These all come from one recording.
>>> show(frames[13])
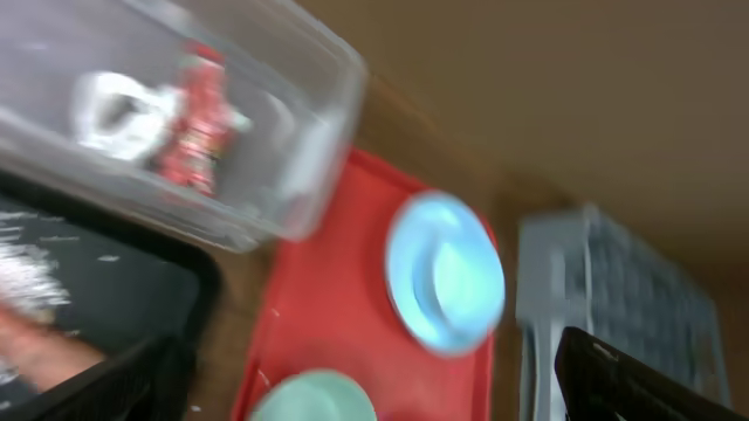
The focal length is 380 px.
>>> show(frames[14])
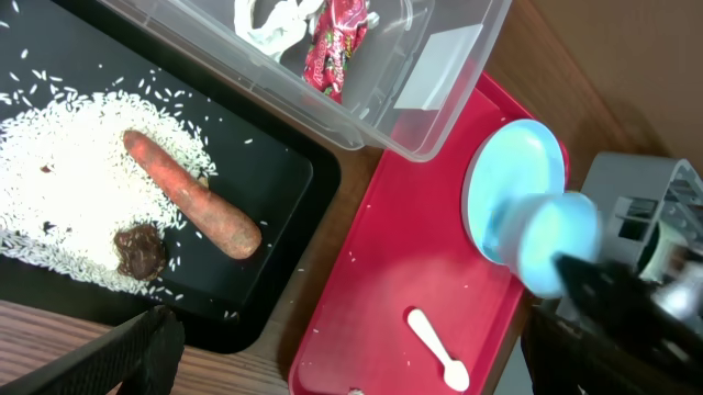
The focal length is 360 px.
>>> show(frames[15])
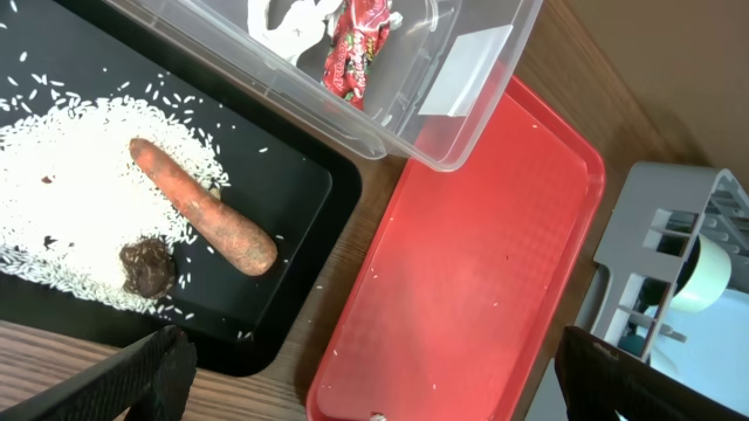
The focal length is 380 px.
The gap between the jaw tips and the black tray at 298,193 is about 24.1 cm.
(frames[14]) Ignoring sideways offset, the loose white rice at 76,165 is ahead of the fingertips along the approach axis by 16.3 cm.
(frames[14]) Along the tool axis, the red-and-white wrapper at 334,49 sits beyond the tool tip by 24.4 cm.
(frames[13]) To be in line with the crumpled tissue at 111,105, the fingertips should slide 19.8 cm to the left.
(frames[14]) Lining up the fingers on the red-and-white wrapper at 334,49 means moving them 1.4 cm to the left and 5.4 cm up.
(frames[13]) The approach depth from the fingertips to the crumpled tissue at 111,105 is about 21.8 cm.
